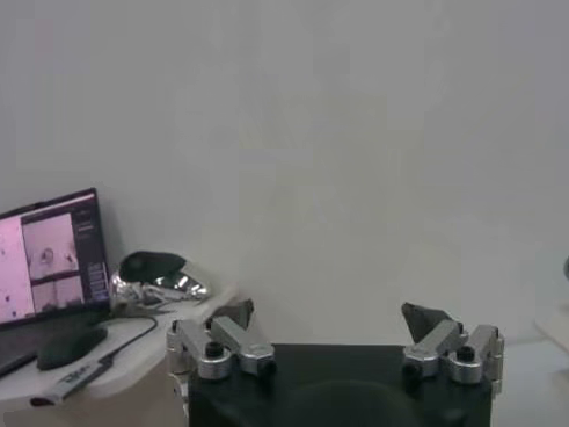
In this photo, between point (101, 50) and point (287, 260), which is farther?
point (101, 50)

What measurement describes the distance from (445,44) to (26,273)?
0.921 m

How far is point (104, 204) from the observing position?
0.803 m

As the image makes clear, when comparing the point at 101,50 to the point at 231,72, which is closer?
the point at 231,72

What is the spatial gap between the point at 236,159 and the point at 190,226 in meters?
0.161

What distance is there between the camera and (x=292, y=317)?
0.719 meters

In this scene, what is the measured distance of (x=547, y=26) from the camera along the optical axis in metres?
0.577

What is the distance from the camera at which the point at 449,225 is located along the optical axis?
637 mm

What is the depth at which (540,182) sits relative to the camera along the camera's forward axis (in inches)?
23.43

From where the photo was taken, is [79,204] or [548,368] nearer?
[548,368]

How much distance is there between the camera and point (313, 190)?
2.270 feet

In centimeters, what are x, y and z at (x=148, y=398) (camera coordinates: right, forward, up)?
(-28.3, 81.4, -38.8)

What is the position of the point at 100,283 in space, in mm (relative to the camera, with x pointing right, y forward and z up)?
(-360, 773, -138)

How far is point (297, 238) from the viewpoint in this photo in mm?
706

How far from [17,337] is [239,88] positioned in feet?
1.984

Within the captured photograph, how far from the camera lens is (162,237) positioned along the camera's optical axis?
775mm

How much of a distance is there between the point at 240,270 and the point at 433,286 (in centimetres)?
35.7
